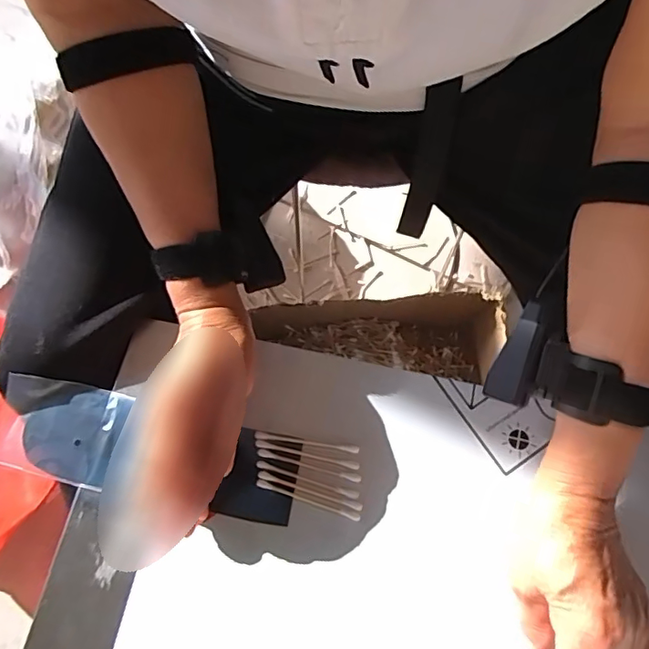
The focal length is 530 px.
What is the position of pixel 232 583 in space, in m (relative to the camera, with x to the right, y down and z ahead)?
(-0.060, 0.171, 0.346)

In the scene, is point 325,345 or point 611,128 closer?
point 611,128

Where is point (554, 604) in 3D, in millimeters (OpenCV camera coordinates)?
(123, 149, 280)

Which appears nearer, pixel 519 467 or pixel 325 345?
pixel 519 467

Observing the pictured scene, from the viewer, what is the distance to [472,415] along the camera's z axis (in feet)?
1.23

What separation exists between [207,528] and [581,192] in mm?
359

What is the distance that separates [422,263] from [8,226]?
0.62 m

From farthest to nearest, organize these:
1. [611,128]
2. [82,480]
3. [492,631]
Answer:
[82,480] > [492,631] > [611,128]

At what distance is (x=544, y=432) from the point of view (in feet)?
1.21

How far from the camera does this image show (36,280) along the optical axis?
37.6 cm

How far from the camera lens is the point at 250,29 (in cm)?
22.9

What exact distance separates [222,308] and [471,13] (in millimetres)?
216

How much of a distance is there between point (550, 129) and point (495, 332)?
1.259ft

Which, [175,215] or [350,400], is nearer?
[175,215]

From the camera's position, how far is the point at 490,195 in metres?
0.42

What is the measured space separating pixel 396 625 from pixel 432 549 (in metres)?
0.05

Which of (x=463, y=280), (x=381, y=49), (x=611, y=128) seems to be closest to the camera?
(x=381, y=49)

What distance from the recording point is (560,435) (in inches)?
12.05

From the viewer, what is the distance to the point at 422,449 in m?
0.37

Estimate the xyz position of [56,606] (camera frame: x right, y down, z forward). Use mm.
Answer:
(-174, 183, 340)

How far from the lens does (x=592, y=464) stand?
0.29 m

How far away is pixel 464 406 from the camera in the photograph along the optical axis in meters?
0.38

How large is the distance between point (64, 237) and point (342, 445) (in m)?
0.25
